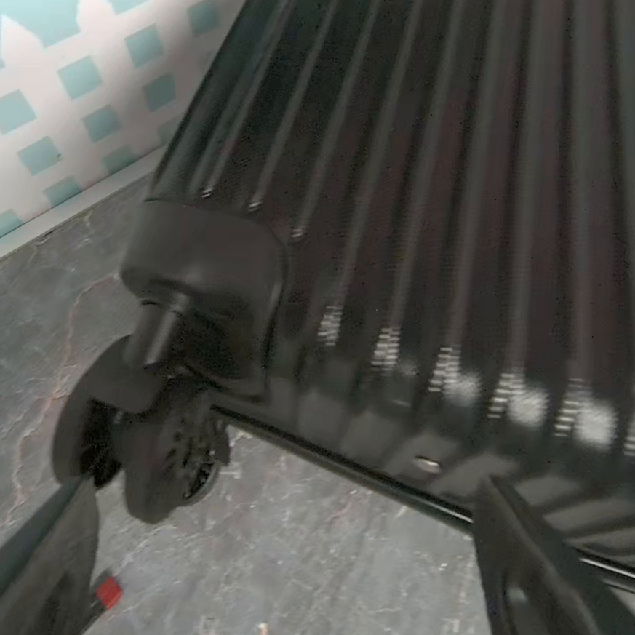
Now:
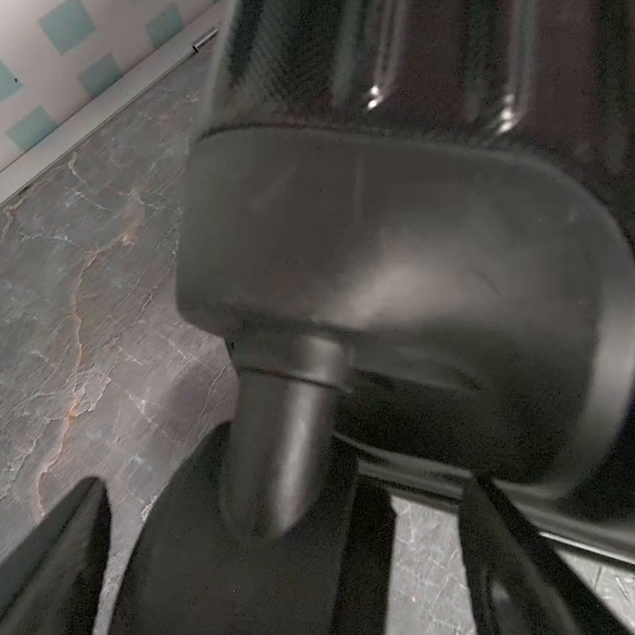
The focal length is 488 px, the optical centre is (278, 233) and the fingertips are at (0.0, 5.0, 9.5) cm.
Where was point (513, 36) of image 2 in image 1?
[259, 176]
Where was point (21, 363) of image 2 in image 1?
[24, 355]
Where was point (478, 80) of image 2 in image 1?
[240, 191]
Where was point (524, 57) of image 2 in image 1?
[260, 185]
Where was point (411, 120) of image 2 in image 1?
[217, 204]
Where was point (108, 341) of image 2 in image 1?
[89, 347]
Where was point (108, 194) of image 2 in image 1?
[109, 242]
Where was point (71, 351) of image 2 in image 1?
[62, 351]
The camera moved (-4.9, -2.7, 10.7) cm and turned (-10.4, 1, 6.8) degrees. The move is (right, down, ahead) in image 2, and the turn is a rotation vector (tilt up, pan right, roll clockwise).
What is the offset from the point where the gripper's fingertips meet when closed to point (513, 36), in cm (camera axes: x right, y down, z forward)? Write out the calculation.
Same point in image 1: (259, 176)
Lens distortion: small
With the camera's turn undone = (259, 176) rotated by (10.4, -1, -6.8) degrees = (237, 87)
Shift in x = 237 - 513 = -276 px
Pixels from centre = 237 - 278 = -41 px
Depth = (focal length * move right - pixels from centre * move ahead) / shift = (488 * (-4.9) - (-41) * 10.7) / (-276) = (-2391.2 - (-438.7)) / (-276) = -1952.5 / (-276) = 7.1 cm
Right of the camera ~ 3.4 cm
Down from the camera ~ -2.7 cm
Offset = (right, down, depth) - fingertips = (3.4, -2.7, 7.1) - (0.0, 5.0, 9.5) = (3.4, -7.7, -2.4) cm
Between the fingers? no
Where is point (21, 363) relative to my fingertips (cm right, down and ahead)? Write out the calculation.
Same point in image 1: (24, 355)
Lens distortion: small
With the camera's turn undone = (24, 355) rotated by (10.4, -1, -6.8) degrees = (33, 294)
Shift in y = 294 - 363 = -69 px
Pixels from centre = 294 - 233 = 61 px
Depth = (focal length * move down - pixels from centre * move ahead) / shift = (488 * (-2.7) - 61 * 10.7) / (-69) = (-1317.6 - 652.7) / (-69) = -1970.3 / (-69) = 28.6 cm
Right of the camera ~ -15.1 cm
Down from the camera ~ 7.1 cm
Offset = (right, down, depth) - fingertips = (-15.1, 7.1, 28.6) - (0.0, 5.0, 9.5) = (-15.1, 2.1, 19.1) cm
Between the fingers? no
